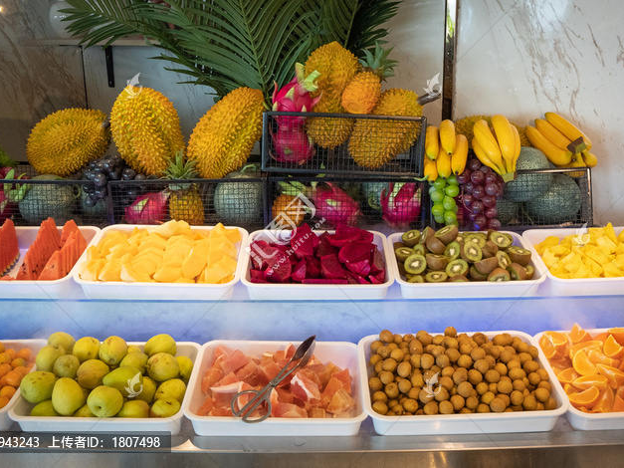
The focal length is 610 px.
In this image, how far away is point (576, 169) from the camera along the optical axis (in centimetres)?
251

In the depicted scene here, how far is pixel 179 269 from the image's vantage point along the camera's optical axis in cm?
198

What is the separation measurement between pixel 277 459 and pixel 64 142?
5.55 feet

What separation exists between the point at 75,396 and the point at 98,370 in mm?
102

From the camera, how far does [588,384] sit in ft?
5.88

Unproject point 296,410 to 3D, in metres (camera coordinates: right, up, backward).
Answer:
(-0.04, -0.49, -1.67)

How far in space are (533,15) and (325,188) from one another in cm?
124

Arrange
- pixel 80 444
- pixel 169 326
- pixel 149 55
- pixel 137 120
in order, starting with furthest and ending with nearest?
pixel 149 55, pixel 137 120, pixel 169 326, pixel 80 444

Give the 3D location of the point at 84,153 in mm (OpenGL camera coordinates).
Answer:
(-1006, 354, -2631)

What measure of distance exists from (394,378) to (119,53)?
91.9 inches

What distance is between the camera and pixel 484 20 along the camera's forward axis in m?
2.78

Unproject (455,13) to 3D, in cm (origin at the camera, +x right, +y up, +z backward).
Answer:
(65, 100, -279)

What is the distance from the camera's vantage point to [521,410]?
66.9 inches

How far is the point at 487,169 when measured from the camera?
7.98ft

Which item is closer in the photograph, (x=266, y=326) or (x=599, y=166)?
(x=266, y=326)

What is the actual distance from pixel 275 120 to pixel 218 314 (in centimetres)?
85

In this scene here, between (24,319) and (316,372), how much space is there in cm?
100

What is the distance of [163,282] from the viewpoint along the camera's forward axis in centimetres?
194

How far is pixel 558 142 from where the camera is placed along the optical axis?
8.69ft

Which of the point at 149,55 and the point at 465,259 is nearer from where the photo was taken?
the point at 465,259

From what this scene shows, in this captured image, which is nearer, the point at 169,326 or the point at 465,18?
the point at 169,326

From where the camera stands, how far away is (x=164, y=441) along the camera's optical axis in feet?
5.33

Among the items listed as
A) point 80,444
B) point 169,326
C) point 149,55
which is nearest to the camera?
point 80,444
